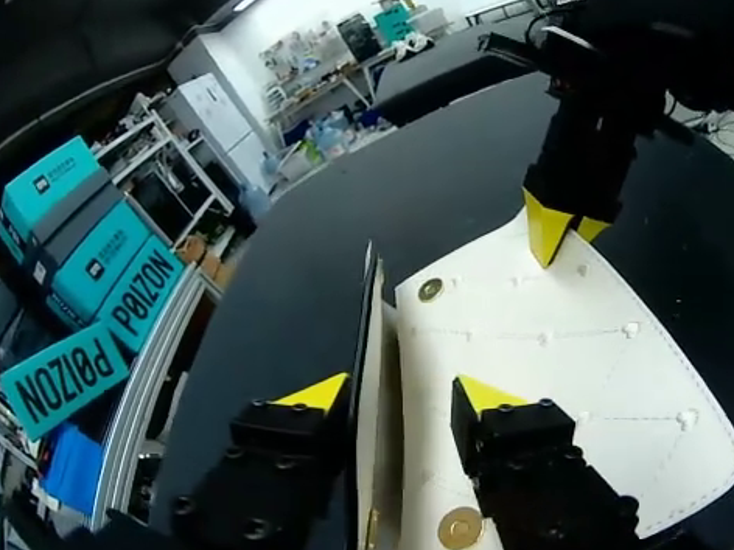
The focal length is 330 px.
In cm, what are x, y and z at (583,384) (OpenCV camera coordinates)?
(8.2, 4.3, 10.1)

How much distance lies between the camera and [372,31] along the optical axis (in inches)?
144.79

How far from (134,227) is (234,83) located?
14.597 feet

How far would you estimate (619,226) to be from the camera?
0.19m

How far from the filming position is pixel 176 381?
0.99m

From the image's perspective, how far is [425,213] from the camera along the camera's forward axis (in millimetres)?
353

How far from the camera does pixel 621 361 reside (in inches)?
3.75

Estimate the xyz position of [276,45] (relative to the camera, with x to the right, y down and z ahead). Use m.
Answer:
(-1.544, -3.564, 4.135)

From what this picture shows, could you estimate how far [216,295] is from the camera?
97.1 centimetres

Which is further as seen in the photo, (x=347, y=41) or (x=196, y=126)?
(x=347, y=41)

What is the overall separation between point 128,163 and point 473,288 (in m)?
3.50

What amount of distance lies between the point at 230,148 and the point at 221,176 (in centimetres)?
44.5

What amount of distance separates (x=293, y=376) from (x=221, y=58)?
5444 millimetres

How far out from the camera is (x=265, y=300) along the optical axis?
1.403 ft

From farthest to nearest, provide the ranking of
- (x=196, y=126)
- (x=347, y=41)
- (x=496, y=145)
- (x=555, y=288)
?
1. (x=347, y=41)
2. (x=196, y=126)
3. (x=496, y=145)
4. (x=555, y=288)

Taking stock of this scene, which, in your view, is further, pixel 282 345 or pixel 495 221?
pixel 282 345

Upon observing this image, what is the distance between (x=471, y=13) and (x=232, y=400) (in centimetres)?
499.4

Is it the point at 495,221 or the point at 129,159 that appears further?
the point at 129,159

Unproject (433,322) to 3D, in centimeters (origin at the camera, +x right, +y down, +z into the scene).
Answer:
(3.9, 2.8, 19.0)

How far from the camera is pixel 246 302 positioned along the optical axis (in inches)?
18.10

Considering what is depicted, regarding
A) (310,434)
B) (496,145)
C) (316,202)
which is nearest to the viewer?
(310,434)

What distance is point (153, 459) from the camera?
2.859ft

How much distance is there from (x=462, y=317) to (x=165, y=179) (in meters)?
3.81
